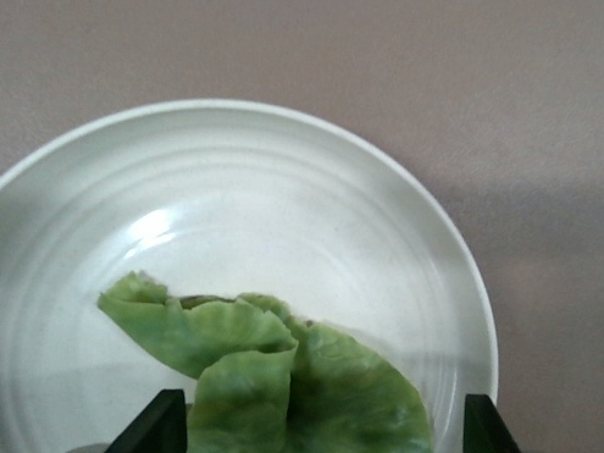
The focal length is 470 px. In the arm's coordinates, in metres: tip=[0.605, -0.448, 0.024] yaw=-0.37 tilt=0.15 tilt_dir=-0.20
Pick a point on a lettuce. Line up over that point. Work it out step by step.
Lettuce: at (295, 415)
Where the gripper would land: (322, 398)
Offset right in the picture ~ -0.010 m
Offset up in the picture ~ -0.007 m
Picture right, in the arm's axes = (cos(yaw), sin(yaw)) = (cos(-0.37), sin(-0.37)) = (0.932, -0.362)
Picture up, in the arm's axes = (-sin(yaw), cos(yaw)) = (0.362, 0.932)
Move = offset right * picture right + offset up * picture up = -0.010 * (0.932, -0.362) + (-0.007) * (0.362, 0.932) = (-0.012, -0.003) m
New position = tip + move = (0.605, -0.448) + (-0.012, -0.003) = (0.593, -0.451) m
Distance to move = sqrt((-0.012)**2 + (-0.003)**2) = 0.012 m
Lined up to begin with (within 0.02 m)? 0.012 < 0.02, so yes
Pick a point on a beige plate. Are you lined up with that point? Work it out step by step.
Beige plate: at (328, 209)
Where the gripper would land: (322, 398)
Offset right in the picture ~ 0.004 m
Offset up in the picture ~ 0.072 m
Picture right, in the arm's axes = (cos(yaw), sin(yaw)) = (cos(-0.37), sin(-0.37)) = (0.932, -0.362)
Picture up, in the arm's axes = (-sin(yaw), cos(yaw)) = (0.362, 0.932)
Move = offset right * picture right + offset up * picture up = 0.004 * (0.932, -0.362) + 0.072 * (0.362, 0.932) = (0.030, 0.066) m
New position = tip + move = (0.605, -0.448) + (0.030, 0.066) = (0.635, -0.382) m
Distance to move = sqrt(0.030**2 + 0.066**2) = 0.072 m
Lined up (within 0.02 m)? 0.072 >= 0.02, so no
